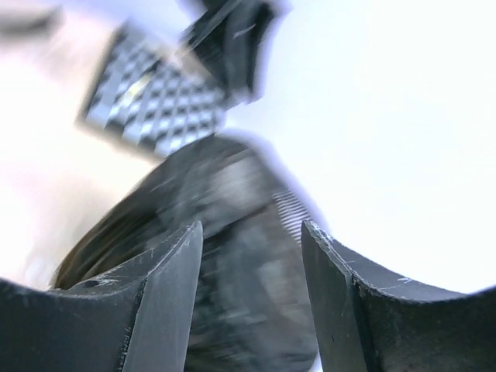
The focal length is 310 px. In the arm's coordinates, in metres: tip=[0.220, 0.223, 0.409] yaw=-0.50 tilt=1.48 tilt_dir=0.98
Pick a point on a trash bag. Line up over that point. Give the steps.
Trash bag: pixel (215, 184)
Going straight down, the gripper lands at: (36, 323)
Error right in the picture ≈ 0.042 m
Error up in the picture ≈ 0.088 m
Picture right, in the arm's axes = (cos(yaw), sin(yaw)) = (cos(-0.50), sin(-0.50)) = (0.878, -0.479)
Picture up, in the arm's axes = (-sin(yaw), cos(yaw)) = (0.479, 0.878)
Move = error right × picture right + error up × picture up = 0.042 × (0.878, -0.479) + 0.088 × (0.479, 0.878) = (0.079, 0.057) m
Target = tip + move = (0.220, 0.223) + (0.079, 0.057) = (0.299, 0.280) m
Length of the move = √(0.079² + 0.057²) = 0.097 m
Lined up to begin with (within 0.02 m)? 0.097 ≥ 0.02, so no
